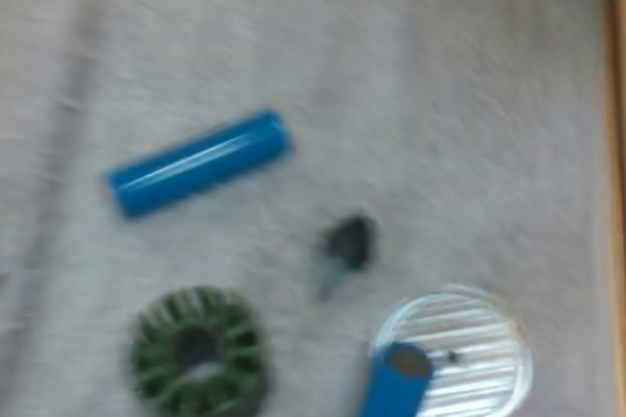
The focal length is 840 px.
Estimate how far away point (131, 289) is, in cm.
29.3
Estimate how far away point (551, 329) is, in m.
0.298
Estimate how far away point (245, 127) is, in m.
0.305
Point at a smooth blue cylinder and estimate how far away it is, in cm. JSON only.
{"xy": [146, 185], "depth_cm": 29.3}
